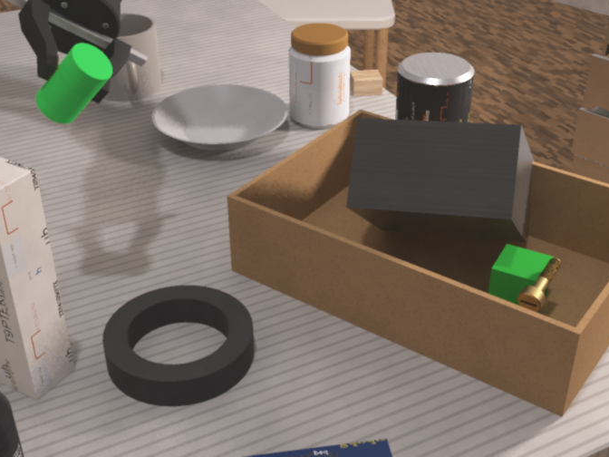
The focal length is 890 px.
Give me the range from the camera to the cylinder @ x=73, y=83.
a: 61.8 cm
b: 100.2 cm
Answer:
a
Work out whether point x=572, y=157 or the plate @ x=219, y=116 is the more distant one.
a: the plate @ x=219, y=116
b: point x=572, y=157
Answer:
b
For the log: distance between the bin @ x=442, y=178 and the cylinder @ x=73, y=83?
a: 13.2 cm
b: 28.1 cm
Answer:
b
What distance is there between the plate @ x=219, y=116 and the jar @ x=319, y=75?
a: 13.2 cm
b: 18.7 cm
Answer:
a
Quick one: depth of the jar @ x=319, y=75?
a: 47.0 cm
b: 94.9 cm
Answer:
b
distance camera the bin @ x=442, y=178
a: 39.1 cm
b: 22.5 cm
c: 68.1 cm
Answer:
c
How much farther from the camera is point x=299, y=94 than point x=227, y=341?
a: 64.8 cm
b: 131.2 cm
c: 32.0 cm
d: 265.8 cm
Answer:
c
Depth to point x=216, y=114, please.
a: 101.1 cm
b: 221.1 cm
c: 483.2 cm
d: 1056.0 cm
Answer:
a
